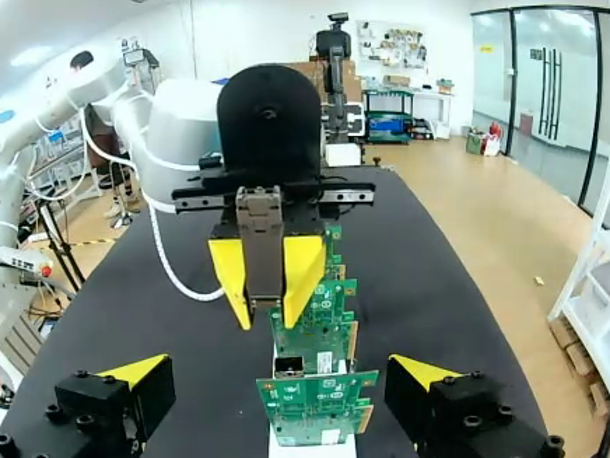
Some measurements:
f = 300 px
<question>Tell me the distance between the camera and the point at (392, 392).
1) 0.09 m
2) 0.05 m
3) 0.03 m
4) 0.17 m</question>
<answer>1)</answer>
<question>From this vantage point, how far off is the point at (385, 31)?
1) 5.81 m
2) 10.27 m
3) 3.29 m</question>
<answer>3)</answer>
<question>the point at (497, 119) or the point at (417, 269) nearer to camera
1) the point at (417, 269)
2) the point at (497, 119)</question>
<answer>1)</answer>
